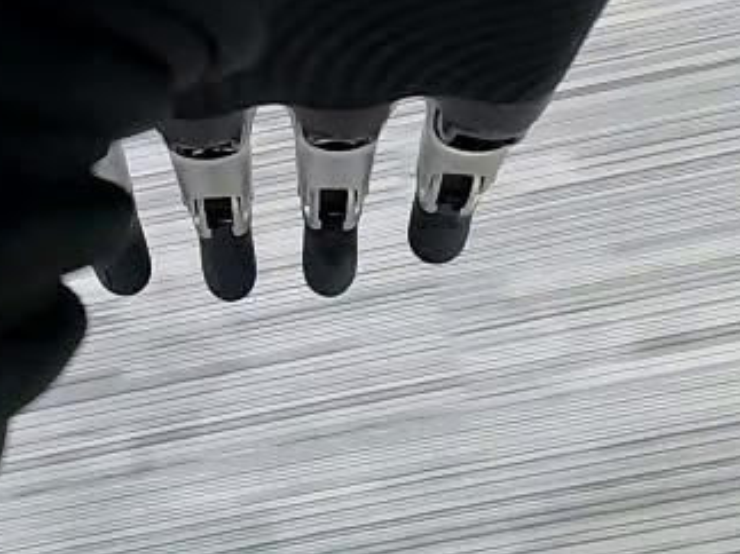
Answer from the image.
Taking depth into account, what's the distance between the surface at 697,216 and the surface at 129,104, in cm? The estimated distance from the surface at 129,104 to the surface at 697,216 is 67.0 cm.
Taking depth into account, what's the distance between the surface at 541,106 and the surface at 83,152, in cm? The estimated distance from the surface at 83,152 to the surface at 541,106 is 7.6 cm.
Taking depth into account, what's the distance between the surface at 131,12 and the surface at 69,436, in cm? The estimated distance from the surface at 69,436 to the surface at 131,12 is 65.0 cm.
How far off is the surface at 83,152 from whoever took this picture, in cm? From the viewpoint of this photo, the surface at 83,152 is 6.5 cm away.
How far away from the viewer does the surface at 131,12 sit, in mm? The z-distance from the camera to the surface at 131,12 is 60 mm.
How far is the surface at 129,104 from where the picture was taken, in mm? From the viewpoint of this photo, the surface at 129,104 is 67 mm away.
